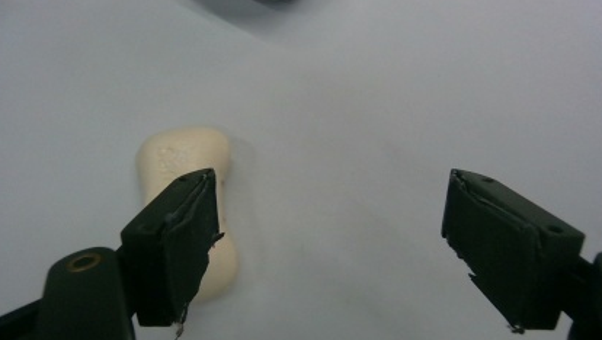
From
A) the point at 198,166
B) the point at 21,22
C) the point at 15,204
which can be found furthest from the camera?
the point at 21,22

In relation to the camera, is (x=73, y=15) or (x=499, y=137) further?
(x=73, y=15)

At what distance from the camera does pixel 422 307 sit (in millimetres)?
161

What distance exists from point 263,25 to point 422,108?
5.37 inches

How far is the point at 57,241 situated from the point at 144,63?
0.132m

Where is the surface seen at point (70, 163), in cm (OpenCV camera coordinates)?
(-14.2, -0.4, 19.4)

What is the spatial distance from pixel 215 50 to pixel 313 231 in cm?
15.4

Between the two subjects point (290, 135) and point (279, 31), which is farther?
point (279, 31)

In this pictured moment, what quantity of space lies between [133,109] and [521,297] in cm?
22.6

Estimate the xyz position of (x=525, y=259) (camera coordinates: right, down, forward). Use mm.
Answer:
(47, 19, 65)

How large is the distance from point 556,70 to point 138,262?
294mm

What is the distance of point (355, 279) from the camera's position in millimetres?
167

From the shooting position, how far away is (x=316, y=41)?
9.45 inches

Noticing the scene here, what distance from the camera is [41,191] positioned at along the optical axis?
0.611ft

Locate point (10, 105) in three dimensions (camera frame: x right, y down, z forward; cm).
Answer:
(-19.4, -4.3, 21.2)

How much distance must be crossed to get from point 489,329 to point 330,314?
0.262 feet

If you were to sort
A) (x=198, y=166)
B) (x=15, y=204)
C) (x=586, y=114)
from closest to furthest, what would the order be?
(x=198, y=166) < (x=15, y=204) < (x=586, y=114)

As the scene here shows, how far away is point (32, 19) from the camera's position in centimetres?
24.7

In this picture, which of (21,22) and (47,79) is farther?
(21,22)

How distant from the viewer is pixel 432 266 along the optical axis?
6.68 inches

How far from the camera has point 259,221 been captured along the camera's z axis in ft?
0.590

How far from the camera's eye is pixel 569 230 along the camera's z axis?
0.063 metres

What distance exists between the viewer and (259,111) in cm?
21.2
